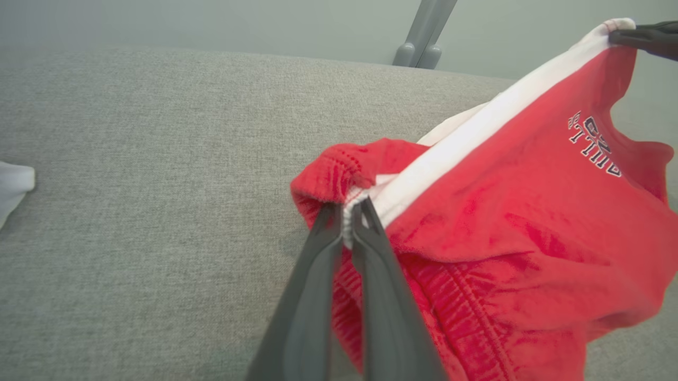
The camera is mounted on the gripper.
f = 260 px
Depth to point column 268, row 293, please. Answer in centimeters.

12.6

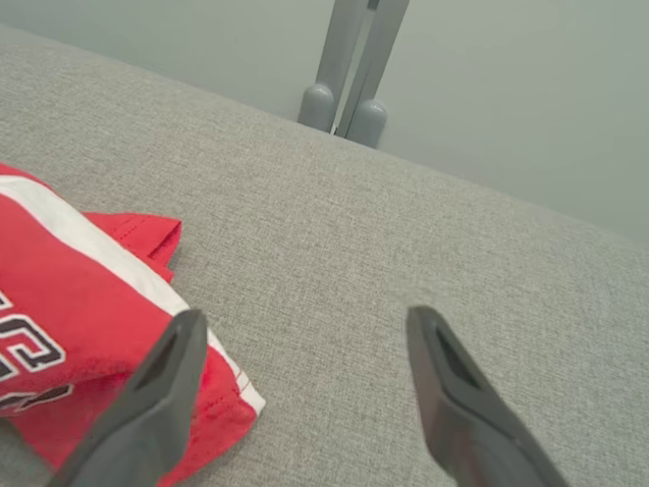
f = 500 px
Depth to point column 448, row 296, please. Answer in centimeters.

26.8

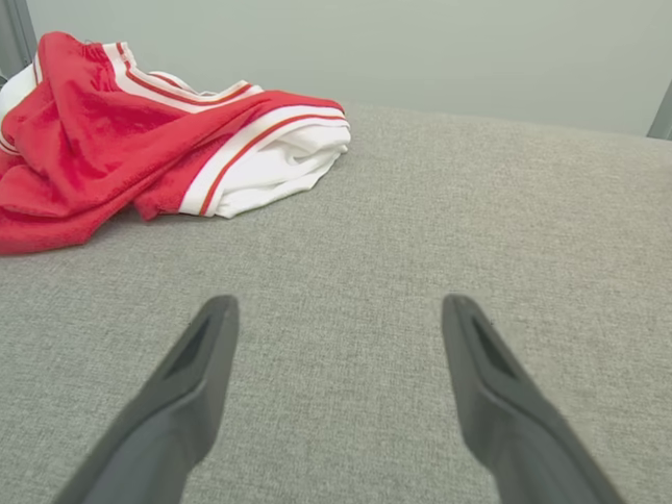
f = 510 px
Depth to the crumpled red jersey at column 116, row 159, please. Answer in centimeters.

30.3

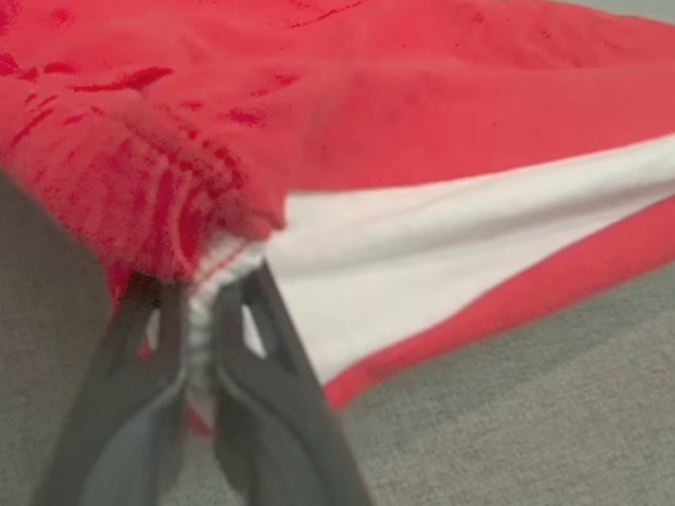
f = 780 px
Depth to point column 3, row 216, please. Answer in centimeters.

17.5

